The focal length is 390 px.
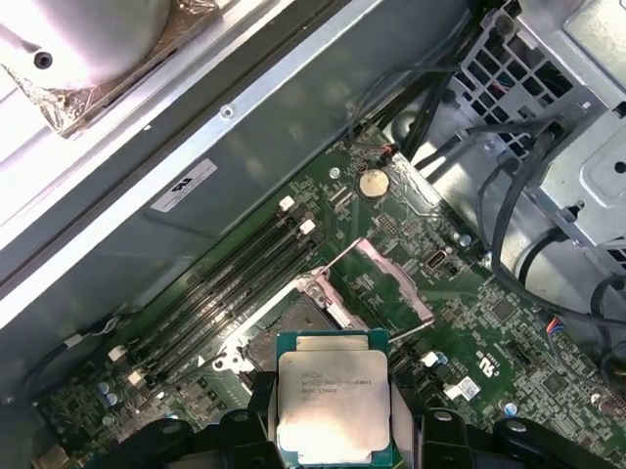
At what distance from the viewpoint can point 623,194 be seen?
183 millimetres

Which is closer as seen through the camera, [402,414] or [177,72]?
[402,414]

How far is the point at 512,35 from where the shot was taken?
0.204 m

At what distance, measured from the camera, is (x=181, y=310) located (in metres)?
0.264

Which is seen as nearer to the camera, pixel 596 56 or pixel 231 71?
pixel 231 71

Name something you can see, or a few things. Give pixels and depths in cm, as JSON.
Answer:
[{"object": "thin grey metal cpu cover", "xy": [391, 283], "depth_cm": 26.3}]

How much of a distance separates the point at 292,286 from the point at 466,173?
5.90 inches

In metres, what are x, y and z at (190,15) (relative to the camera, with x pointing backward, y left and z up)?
(-0.294, 0.092, 0.171)

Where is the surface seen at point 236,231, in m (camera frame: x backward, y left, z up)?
(-0.268, 0.051, 0.005)

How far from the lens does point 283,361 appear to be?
151mm

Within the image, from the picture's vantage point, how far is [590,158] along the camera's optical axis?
0.185 meters

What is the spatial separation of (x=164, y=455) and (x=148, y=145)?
88 mm

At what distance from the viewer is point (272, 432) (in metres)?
0.132

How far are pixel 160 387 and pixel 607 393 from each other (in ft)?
0.976

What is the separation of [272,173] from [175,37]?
15.1 centimetres

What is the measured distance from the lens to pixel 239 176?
0.651ft

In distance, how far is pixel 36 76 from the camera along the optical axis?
279 mm

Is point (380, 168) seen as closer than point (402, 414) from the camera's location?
No
